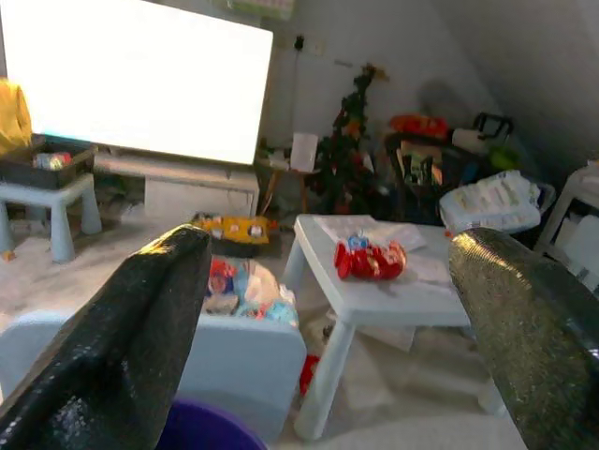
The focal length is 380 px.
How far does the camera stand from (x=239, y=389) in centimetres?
52.5

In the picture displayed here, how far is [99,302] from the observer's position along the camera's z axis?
6.4 centimetres

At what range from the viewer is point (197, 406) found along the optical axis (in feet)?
1.419

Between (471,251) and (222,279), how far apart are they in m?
1.311

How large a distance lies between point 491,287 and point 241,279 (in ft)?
4.364

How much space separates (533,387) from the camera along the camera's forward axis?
7.0cm

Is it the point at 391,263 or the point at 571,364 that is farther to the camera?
the point at 391,263

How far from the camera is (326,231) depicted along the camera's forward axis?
123.7 centimetres

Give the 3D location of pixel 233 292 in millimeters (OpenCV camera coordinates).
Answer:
(-225, 264, 1340)

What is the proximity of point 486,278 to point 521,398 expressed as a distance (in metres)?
0.024

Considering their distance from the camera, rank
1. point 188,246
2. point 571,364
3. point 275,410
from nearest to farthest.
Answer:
point 571,364 → point 188,246 → point 275,410

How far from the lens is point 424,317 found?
3.108 feet

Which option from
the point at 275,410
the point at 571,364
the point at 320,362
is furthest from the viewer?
the point at 320,362

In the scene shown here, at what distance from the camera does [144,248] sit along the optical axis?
0.080 m

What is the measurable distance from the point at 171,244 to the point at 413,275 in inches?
42.62

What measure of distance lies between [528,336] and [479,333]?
2.1 cm

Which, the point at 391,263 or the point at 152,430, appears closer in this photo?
the point at 152,430

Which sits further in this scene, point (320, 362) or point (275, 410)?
point (320, 362)

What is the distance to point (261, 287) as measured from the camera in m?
1.267

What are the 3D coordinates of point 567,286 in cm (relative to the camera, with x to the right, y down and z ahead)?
(4.8, 1.3, 6.8)

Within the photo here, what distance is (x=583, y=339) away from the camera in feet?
0.200

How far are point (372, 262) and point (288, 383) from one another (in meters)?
0.503

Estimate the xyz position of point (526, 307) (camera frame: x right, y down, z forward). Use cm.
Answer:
(4.3, 1.7, 7.1)
